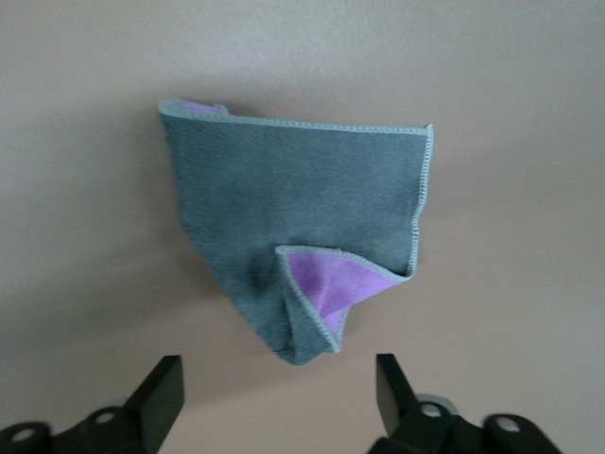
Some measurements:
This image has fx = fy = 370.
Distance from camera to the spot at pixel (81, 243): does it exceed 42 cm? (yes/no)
no

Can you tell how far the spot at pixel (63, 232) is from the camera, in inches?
9.9 in

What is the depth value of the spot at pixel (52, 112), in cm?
22.4 cm

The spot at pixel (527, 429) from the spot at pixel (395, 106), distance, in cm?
20.9 cm

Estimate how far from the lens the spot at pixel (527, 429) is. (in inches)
3.7 in

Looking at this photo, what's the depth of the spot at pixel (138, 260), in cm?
26.7 cm

